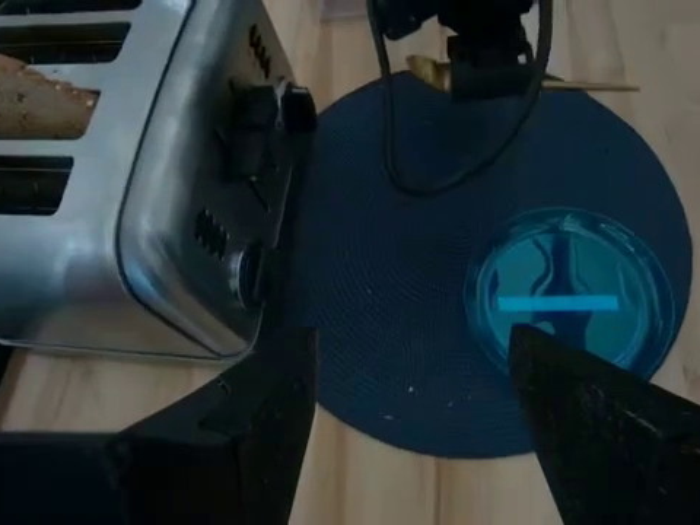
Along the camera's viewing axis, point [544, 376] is 9 cm out.
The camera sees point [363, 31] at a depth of 54 cm.
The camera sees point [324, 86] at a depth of 52 cm.
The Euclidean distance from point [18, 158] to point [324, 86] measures 31 cm.
